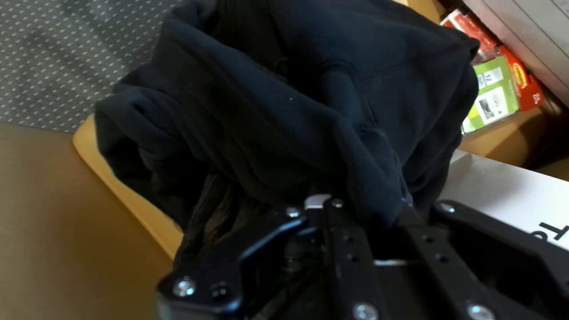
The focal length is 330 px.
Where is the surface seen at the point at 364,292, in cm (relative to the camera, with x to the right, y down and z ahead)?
(1.8, 3.0, 7.4)

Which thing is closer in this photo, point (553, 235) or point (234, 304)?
point (234, 304)

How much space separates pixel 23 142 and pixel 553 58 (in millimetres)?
668

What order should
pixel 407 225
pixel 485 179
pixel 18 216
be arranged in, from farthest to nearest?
1. pixel 485 179
2. pixel 18 216
3. pixel 407 225

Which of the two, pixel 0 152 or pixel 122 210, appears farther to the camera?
pixel 122 210

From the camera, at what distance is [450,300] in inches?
2.87

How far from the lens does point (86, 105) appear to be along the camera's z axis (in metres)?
0.929

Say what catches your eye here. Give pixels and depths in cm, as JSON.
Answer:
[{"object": "green packet", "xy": [492, 92], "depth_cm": 41.8}, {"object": "yellow label", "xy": [519, 74], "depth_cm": 45.4}, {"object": "red packet", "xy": [531, 92], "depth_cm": 45.9}]

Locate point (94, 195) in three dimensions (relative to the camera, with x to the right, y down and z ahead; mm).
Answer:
(-257, 47, 438)

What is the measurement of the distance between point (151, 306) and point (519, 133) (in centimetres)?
52.4

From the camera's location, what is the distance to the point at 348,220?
0.118 metres

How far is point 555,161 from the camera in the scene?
1.369 ft

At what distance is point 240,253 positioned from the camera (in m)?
0.098

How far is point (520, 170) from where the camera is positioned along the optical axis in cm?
34.2

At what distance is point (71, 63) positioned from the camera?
3.054ft

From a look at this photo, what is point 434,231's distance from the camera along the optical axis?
0.103 metres

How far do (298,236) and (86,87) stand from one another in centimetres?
101.9

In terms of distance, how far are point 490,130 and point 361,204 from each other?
16.03 inches
